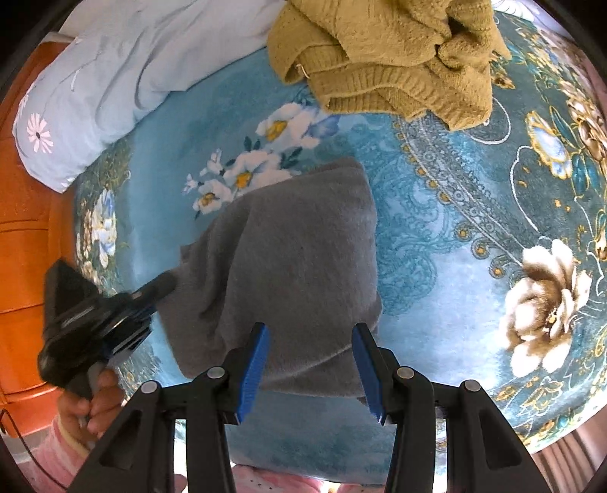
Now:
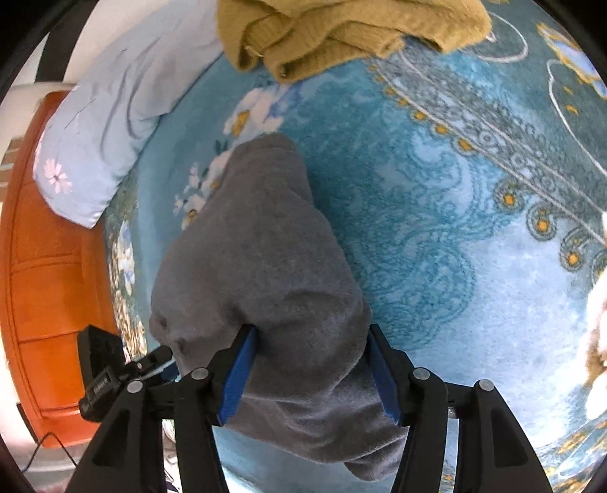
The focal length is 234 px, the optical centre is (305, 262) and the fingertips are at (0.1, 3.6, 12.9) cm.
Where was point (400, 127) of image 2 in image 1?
[407, 176]
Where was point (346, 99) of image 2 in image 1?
[374, 143]
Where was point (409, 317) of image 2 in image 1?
[395, 294]
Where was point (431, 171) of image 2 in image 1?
[420, 209]
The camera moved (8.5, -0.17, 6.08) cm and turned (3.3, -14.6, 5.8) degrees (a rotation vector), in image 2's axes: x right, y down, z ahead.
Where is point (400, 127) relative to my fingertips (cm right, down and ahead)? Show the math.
Match in image 1: (407, 176)
Lens distortion: large, but it has little effect on this depth
With the camera's turn undone = (407, 176) rotated by (-3.3, 14.6, -5.8) degrees = (475, 165)
Parallax in x = 475 - 400 = 75 px
Pixels from centre = 475 - 305 = 170 px
Depth = (focal length * move right - pixels from centre * move ahead) / parallax = (234 * 8.5 - 170 * 6.08) / 75 = (1989 - 1033.6) / 75 = 955.4 / 75 = 12.7 cm
Right of the camera ~ 6.3 cm
Down from the camera ~ -8.9 cm
Offset = (right, down, depth) - fingertips = (6.3, -8.9, 12.7) - (0.1, 3.6, 12.9) = (6.2, -12.5, -0.2) cm
Would closing now pinch that exact spot? no
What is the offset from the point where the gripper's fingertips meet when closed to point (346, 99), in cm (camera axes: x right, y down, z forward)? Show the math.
Match in image 1: (374, 143)
Lens distortion: large, but it has little effect on this depth
With the camera's turn undone = (374, 143) rotated by (-3.3, 14.6, -5.8) degrees = (429, 138)
Parallax in x = 429 - 346 = 83 px
Pixels from centre = 429 - 305 = 124 px
Depth = (focal length * move right - pixels from centre * move ahead) / parallax = (234 * 8.5 - 124 * 6.08) / 83 = (1989 - 753.92) / 83 = 1235.08 / 83 = 14.9 cm
Right of the camera ~ 3.2 cm
Down from the camera ~ -12.9 cm
Offset = (right, down, depth) - fingertips = (3.2, -12.9, 14.9) - (0.1, 3.6, 12.9) = (3.1, -16.5, 2.0) cm
Would closing now pinch that exact spot? no
